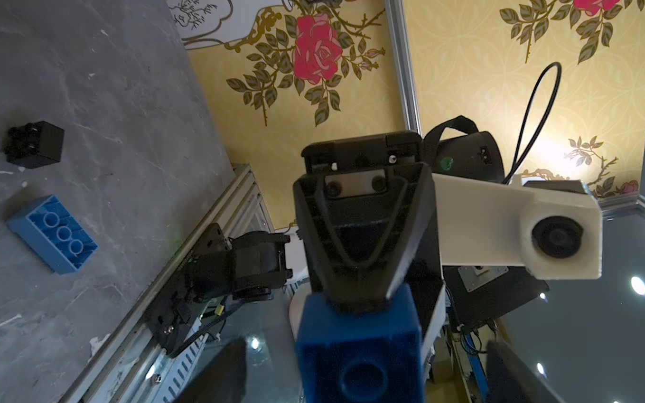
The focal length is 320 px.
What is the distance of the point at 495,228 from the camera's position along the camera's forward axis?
149mm

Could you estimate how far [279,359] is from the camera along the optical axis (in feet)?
2.522

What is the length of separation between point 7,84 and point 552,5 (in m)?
0.827

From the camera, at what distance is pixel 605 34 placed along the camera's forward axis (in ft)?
1.872

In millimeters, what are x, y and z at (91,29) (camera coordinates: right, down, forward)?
(-283, -201, 419)

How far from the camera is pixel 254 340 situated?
2.213 ft

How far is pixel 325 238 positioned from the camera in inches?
4.61

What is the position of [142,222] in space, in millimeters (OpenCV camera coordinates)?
(-230, 24, 450)

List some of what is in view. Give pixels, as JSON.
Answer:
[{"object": "blue brick", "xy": [362, 374]}]

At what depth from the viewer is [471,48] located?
24.16 inches

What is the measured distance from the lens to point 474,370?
77.02 inches

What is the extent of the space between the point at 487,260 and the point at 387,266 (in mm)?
86

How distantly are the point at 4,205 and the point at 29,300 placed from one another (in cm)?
7.9

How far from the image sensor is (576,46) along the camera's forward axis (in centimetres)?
58.7

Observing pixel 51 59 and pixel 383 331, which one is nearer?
pixel 383 331

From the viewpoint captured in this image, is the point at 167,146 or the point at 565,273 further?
the point at 167,146

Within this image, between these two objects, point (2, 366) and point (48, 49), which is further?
point (48, 49)

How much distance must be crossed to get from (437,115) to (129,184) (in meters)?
0.584
